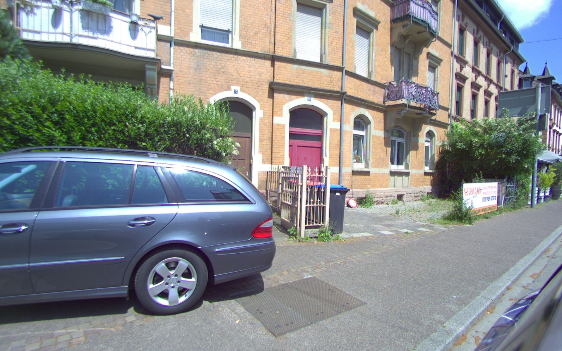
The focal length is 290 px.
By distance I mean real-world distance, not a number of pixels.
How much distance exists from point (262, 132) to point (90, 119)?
5572 mm

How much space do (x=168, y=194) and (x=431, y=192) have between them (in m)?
14.7

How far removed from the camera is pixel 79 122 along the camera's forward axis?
411cm

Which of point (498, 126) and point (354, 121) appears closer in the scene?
point (354, 121)

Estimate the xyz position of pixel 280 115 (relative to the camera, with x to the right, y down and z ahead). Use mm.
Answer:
(118, -1759, 9345)

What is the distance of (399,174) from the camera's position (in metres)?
13.1

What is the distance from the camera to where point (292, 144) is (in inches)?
384

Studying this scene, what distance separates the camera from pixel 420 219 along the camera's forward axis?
849cm

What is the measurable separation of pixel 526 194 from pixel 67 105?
1660 cm

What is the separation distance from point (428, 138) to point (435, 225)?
29.4 feet

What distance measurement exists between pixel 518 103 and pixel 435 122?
11.3 feet

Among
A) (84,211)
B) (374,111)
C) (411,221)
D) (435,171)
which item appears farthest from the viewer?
(435,171)

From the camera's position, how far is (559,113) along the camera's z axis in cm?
3901

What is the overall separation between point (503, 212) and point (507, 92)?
653 centimetres

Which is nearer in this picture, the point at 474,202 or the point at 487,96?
the point at 474,202

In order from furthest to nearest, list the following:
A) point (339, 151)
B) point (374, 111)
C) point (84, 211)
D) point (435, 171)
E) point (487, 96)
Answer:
point (487, 96)
point (435, 171)
point (374, 111)
point (339, 151)
point (84, 211)

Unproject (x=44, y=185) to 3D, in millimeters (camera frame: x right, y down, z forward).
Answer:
(-1933, 108, 2418)

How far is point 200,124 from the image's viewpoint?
15.7 ft

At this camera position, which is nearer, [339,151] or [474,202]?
[474,202]

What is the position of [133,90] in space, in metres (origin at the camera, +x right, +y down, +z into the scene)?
(-2.53, -1.38, 5.10)

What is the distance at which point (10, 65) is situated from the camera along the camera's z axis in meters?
3.85

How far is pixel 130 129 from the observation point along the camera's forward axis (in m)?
4.34

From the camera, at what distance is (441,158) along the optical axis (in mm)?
15423
